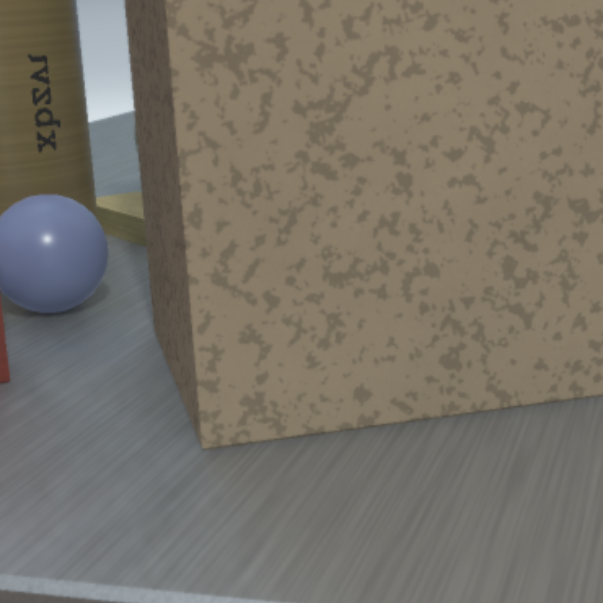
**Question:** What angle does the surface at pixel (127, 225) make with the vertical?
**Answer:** 1°

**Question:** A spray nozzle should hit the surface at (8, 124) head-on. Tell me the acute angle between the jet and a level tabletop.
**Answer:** 0°

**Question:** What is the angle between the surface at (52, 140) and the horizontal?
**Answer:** 90°

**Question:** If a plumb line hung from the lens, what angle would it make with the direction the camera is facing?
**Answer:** 76°

